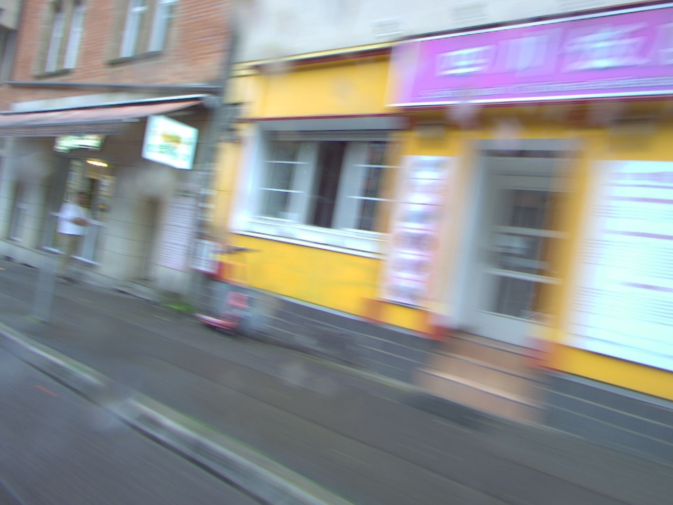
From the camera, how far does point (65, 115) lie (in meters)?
9.81

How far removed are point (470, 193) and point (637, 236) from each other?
5.59 feet

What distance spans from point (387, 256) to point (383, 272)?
187 millimetres

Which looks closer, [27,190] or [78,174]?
[78,174]

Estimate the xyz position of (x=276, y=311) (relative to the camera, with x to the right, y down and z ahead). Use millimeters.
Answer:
(-822, 798, 5832)

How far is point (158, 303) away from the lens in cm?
751

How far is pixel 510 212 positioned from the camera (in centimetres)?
652

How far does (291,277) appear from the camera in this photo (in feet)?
19.0

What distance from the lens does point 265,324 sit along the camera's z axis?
5.87m

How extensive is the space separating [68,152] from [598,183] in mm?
10869

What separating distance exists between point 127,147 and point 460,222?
7.13 meters

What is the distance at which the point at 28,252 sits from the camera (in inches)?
425

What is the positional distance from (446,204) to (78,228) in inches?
315

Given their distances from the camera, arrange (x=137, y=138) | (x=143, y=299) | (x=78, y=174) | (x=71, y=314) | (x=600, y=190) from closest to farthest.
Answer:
(x=600, y=190), (x=71, y=314), (x=143, y=299), (x=137, y=138), (x=78, y=174)

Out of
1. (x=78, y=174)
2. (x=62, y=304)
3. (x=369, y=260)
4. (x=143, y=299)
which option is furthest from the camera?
(x=78, y=174)

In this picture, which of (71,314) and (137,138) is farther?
(137,138)

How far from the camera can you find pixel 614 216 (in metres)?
3.67

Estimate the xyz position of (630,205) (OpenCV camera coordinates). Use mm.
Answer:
(2660, -409, 3614)

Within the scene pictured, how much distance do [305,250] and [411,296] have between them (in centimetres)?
168

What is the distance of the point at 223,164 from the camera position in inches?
271

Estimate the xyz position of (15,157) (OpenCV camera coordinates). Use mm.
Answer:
(-8789, -2513, 12035)

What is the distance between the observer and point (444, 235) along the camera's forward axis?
456 cm

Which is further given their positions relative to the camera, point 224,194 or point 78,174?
point 78,174
